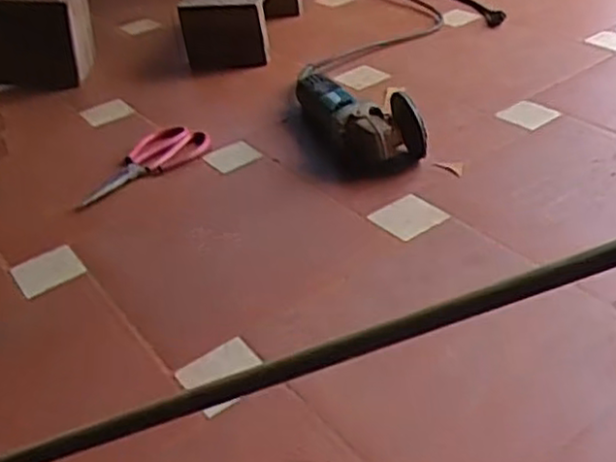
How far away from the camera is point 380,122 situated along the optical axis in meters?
0.92

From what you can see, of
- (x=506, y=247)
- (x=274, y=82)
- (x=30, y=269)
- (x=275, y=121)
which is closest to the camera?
(x=506, y=247)

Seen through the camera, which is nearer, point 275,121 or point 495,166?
point 495,166

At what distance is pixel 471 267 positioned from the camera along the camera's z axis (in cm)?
76.0

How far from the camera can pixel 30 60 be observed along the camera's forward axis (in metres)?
1.33

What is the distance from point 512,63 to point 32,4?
2.647ft

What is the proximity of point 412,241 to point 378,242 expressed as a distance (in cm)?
3.9

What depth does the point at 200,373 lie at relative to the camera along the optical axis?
70.3 cm

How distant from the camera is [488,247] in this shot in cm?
78.1

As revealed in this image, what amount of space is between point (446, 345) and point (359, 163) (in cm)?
32.6

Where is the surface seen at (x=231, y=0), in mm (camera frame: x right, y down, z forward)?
(-132, -398, 1260)

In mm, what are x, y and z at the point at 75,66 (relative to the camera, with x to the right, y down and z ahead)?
(-408, -289, 1293)

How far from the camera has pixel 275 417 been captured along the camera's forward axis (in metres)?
0.65

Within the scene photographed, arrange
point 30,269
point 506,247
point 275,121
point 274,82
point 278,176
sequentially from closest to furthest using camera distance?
point 506,247 < point 30,269 < point 278,176 < point 275,121 < point 274,82

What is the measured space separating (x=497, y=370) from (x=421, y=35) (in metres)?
0.83

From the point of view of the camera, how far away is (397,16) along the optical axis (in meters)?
1.36

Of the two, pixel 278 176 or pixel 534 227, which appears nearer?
pixel 534 227

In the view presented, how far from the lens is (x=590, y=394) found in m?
0.62

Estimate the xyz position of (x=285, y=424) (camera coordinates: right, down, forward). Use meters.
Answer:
(-0.019, 0.169, 0.636)

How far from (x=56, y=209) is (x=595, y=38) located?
0.90m

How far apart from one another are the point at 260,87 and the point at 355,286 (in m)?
0.59

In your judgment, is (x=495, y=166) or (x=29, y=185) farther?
(x=29, y=185)

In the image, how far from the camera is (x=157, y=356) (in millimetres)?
730
